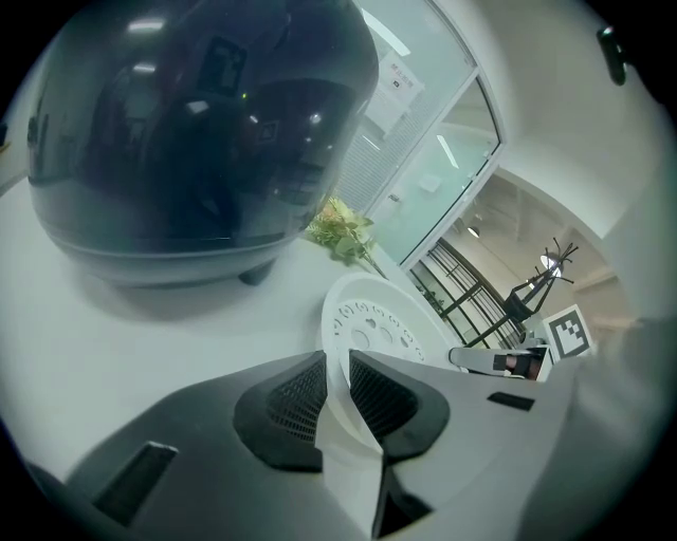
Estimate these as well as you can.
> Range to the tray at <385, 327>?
20.7 centimeters.
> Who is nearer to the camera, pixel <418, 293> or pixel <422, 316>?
Pixel <422, 316>.
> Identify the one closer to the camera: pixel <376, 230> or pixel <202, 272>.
Pixel <202, 272>.
